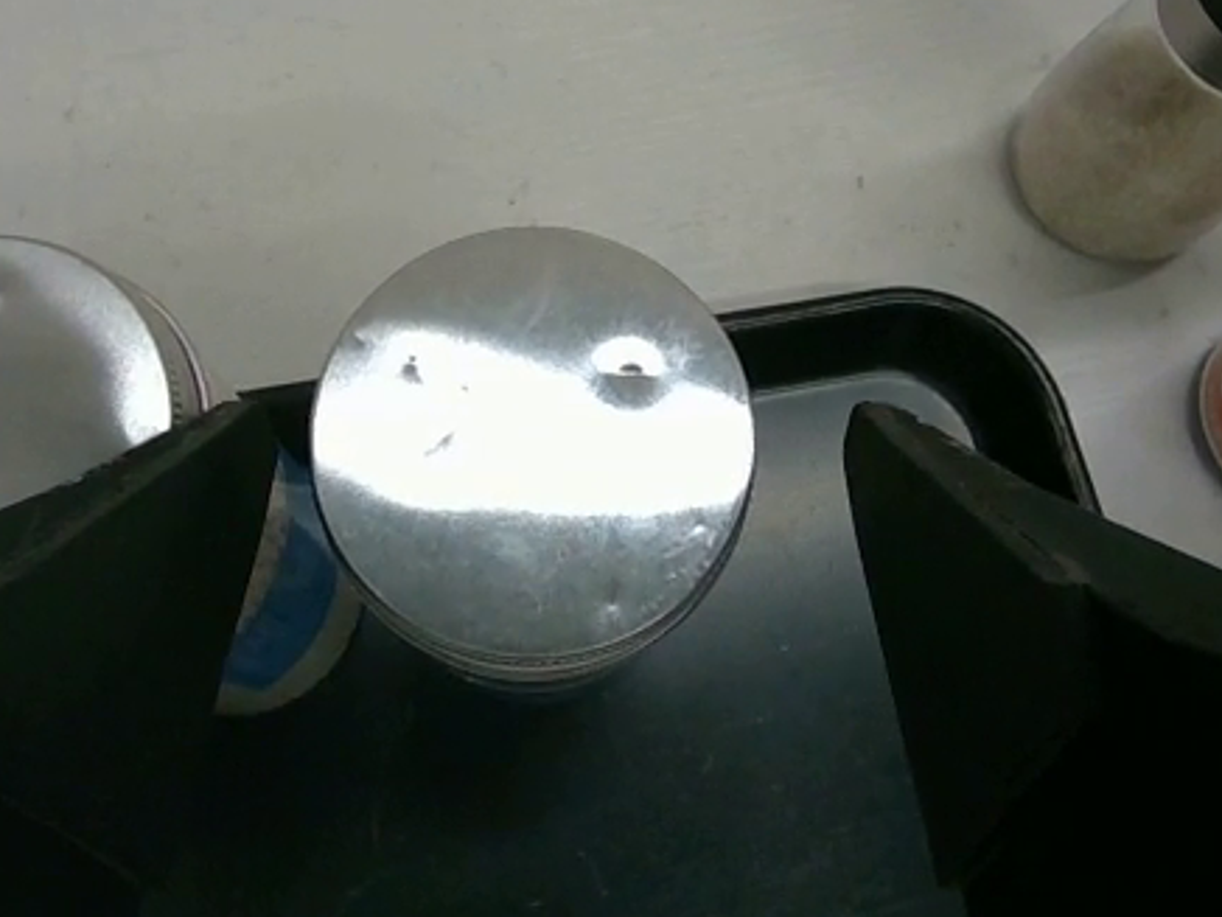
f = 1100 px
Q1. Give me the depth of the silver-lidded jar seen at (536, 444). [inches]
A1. 5 inches

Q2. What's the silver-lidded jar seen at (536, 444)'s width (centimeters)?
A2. 6 centimeters

